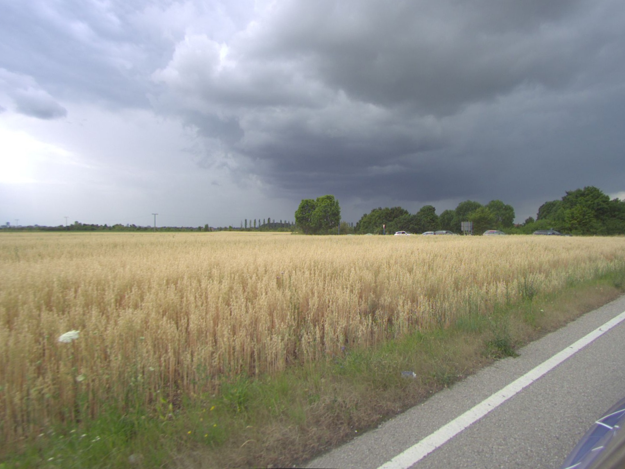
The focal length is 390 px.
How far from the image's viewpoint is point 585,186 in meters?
78.3

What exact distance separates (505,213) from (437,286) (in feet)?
273

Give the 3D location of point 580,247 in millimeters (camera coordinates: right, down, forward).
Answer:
(10268, 462, 15331)

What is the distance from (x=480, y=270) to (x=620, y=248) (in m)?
12.7

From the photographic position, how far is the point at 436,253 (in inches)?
359

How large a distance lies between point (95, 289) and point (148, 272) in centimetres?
77

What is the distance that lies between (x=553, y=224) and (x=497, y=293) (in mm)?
79242

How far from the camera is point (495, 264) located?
367 inches

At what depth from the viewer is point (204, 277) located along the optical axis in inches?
200

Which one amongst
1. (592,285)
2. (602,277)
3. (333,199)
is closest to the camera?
(592,285)

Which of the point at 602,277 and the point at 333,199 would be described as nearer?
the point at 602,277

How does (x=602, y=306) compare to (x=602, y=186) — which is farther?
(x=602, y=186)

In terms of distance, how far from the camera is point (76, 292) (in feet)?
14.2

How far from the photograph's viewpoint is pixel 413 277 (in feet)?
22.8

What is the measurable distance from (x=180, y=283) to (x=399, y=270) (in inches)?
156

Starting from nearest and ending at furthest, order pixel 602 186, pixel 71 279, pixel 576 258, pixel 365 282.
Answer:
pixel 71 279, pixel 365 282, pixel 576 258, pixel 602 186

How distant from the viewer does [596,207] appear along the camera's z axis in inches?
2958

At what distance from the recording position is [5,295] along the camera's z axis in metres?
3.47

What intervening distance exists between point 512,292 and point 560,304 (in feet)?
2.45

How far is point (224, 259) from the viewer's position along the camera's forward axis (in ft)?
23.1

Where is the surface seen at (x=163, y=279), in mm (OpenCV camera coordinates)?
(-2003, 584, 5133)

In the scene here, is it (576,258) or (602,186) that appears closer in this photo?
(576,258)

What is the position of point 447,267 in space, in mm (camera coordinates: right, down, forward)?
(2690, 641, 7874)
